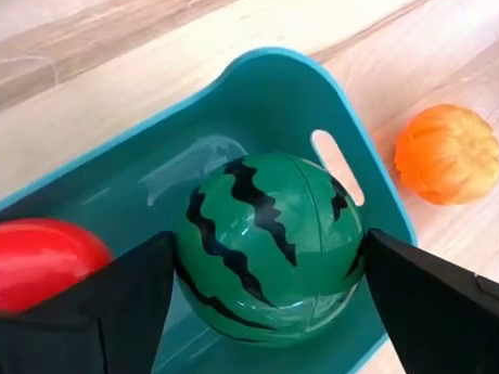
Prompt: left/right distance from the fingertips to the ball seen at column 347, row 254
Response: About 19 mm to the right, I think.

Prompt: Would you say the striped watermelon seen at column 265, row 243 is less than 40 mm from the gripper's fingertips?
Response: Yep

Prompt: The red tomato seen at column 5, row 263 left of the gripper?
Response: Yep

